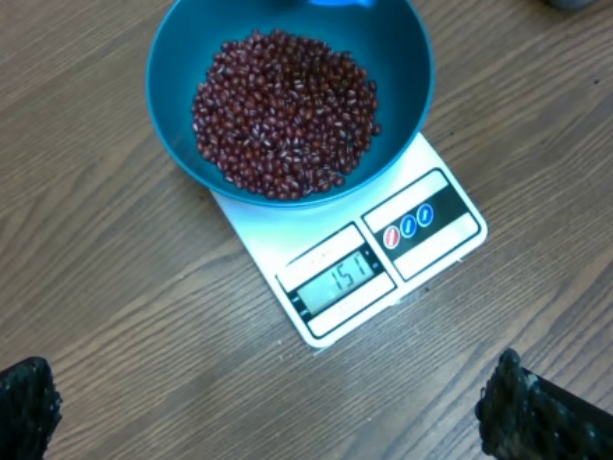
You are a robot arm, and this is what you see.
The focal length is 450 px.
The distance between the lens and point (155, 73) is 27 centimetres.
Measured point to point, point (42, 212) and point (124, 209) are 7 centimetres apart.
Judging by eye, point (121, 194) is 35 centimetres from the camera.
From the viewpoint of this photo, point (284, 265) is 32 centimetres away.
Measured from the camera, point (42, 212) is 35 centimetres away.
Point (124, 209) is at a depth of 35 centimetres.
The range from the camera to point (287, 36) is 32 centimetres.
The estimated depth of point (236, 174) from the camera is 30 centimetres.
